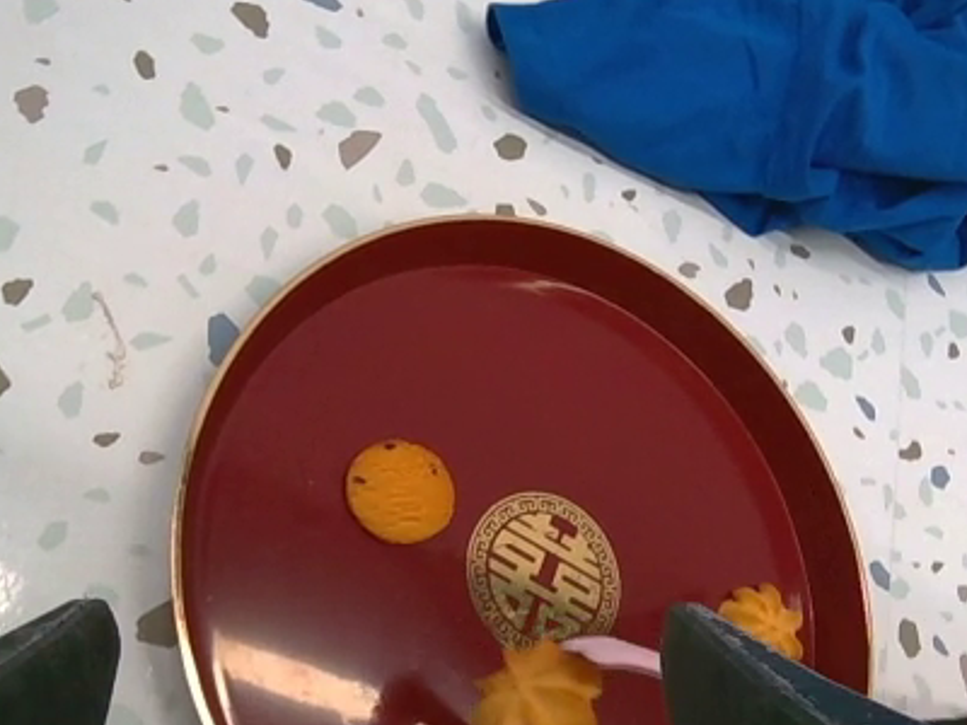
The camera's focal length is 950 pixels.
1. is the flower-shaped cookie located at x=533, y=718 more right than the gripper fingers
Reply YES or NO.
YES
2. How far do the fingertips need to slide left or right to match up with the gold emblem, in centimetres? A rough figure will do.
5 centimeters right
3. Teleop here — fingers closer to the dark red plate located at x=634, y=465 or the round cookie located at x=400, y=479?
the round cookie
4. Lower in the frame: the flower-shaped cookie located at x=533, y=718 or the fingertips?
the flower-shaped cookie located at x=533, y=718
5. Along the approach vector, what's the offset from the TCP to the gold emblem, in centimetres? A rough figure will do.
roughly 14 centimeters
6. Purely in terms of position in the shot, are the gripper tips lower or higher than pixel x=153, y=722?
higher
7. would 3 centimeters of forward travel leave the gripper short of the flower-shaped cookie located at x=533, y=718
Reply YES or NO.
YES
